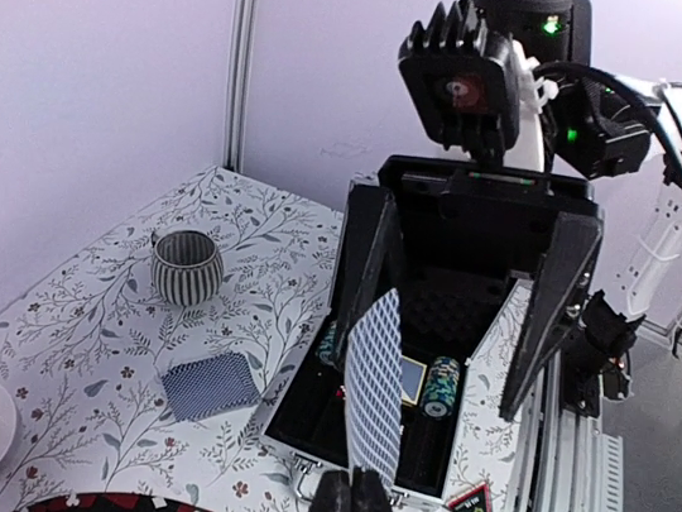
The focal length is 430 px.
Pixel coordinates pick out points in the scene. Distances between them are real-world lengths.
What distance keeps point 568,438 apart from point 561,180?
479 mm

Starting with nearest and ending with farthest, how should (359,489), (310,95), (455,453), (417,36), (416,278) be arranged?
(359,489)
(417,36)
(416,278)
(455,453)
(310,95)

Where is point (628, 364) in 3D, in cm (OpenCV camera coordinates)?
(49.8, 18.5, 61.6)

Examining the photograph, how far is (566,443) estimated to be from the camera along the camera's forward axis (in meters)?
0.488

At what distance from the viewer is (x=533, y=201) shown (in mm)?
163

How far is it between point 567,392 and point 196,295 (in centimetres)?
54.2

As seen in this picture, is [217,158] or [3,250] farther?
[217,158]

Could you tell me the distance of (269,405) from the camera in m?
0.475

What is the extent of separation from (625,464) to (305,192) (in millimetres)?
780

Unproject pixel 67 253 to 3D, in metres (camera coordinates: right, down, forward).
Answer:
(-0.429, -0.007, 0.584)

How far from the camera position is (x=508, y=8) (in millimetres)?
173

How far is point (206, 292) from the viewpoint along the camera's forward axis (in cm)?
55.1

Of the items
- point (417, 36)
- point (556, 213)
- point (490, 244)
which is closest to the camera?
point (417, 36)

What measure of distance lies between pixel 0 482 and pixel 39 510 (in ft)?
0.199

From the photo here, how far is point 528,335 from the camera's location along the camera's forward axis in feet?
0.451

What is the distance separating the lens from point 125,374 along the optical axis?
0.463 meters

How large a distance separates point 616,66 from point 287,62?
1.937 feet

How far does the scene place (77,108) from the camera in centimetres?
50.6

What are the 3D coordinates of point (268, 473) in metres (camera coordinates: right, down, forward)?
(-0.077, 0.227, 0.408)

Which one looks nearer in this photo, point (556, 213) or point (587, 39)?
point (556, 213)

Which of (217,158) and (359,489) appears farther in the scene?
(217,158)

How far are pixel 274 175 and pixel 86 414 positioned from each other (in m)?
0.640

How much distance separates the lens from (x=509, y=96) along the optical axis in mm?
132
